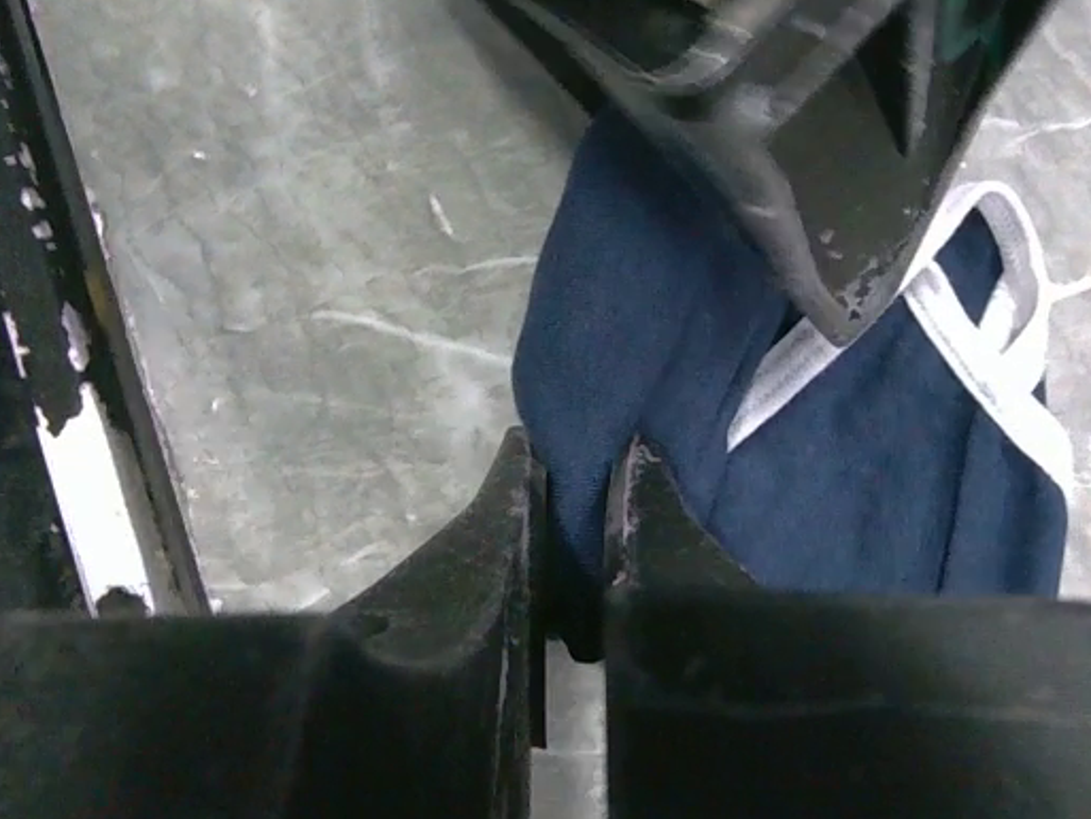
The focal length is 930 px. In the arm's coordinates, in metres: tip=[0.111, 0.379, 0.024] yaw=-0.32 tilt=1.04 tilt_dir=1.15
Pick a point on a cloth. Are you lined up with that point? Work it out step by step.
Cloth: at (873, 454)
Going straight down, the gripper lands at: (586, 461)
Error right in the picture ≈ 0.054 m
Error up in the picture ≈ 0.001 m
Picture right, in the arm's axes = (cos(yaw), sin(yaw)) = (cos(-0.32), sin(-0.32)) = (0.949, -0.315)
Picture up, in the arm's axes = (-sin(yaw), cos(yaw)) = (0.315, 0.949)
Move = error right × picture right + error up × picture up = 0.054 × (0.949, -0.315) + 0.001 × (0.315, 0.949) = (0.052, -0.016) m
Goal = tip + move = (0.111, 0.379) + (0.052, -0.016) = (0.163, 0.363) m
Distance to move = √(0.052² + (-0.016)²) = 0.054 m
Lined up (within 0.02 m)? 0.054 ≥ 0.02, so no
